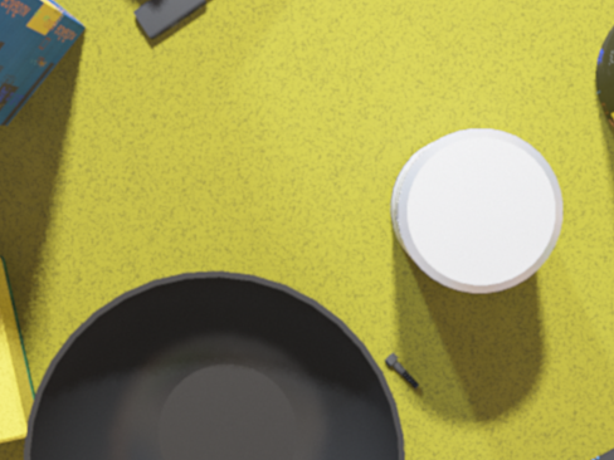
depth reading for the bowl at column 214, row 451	675 millimeters
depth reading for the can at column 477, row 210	561 millimeters
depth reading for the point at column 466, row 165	560 millimeters
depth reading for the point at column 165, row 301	635 millimeters
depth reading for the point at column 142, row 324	646 millimeters
